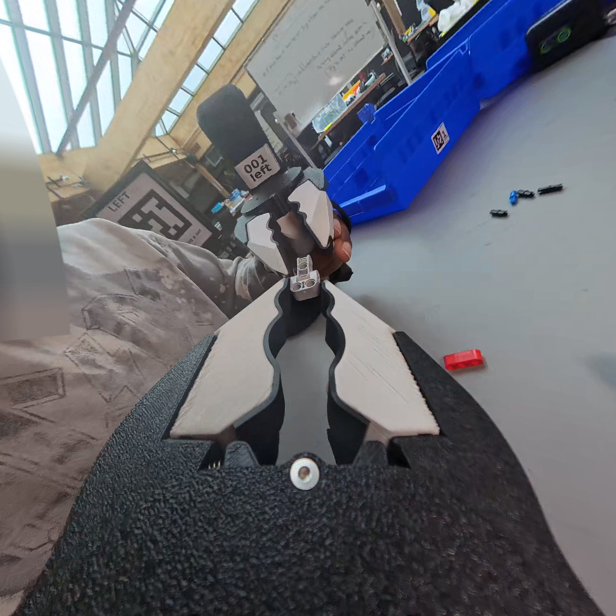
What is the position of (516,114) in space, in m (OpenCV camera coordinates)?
(0.288, -0.267, 0.357)

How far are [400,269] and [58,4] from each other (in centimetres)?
717.6

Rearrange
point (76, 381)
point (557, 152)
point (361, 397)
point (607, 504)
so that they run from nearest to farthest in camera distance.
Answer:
1. point (361, 397)
2. point (607, 504)
3. point (76, 381)
4. point (557, 152)

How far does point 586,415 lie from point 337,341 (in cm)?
12.8

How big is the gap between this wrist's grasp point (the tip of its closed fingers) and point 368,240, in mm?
294

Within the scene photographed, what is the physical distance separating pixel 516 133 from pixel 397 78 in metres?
3.91

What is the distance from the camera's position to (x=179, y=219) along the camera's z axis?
0.86m

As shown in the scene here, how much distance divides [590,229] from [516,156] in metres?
0.17

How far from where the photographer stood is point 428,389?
74 mm

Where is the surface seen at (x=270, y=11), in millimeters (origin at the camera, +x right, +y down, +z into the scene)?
(-696, -5468, 4769)

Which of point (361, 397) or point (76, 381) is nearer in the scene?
point (361, 397)

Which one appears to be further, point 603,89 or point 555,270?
point 603,89

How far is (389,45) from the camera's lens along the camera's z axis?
6.103 feet

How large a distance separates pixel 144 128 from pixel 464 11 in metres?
5.39

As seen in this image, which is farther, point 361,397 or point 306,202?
point 306,202

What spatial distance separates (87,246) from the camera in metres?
0.31

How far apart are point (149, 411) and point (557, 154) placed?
1.252 ft

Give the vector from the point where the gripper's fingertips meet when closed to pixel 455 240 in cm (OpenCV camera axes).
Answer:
(15.4, -5.6, 11.7)

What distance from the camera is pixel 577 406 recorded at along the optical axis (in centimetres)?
12.6

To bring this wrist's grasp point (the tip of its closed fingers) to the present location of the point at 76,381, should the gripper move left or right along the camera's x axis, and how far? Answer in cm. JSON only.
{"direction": "left", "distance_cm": 19.7}

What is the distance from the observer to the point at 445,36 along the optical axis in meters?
1.81

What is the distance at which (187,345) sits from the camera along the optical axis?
0.31 meters

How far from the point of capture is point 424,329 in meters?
0.22

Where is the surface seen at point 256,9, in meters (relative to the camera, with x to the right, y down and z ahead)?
(-0.949, -5.497, 4.764)

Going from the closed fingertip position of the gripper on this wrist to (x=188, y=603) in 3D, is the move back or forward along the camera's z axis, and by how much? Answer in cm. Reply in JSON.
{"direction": "back", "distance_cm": 11.5}

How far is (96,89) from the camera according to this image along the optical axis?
469.0 cm

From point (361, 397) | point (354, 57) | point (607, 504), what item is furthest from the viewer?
point (354, 57)
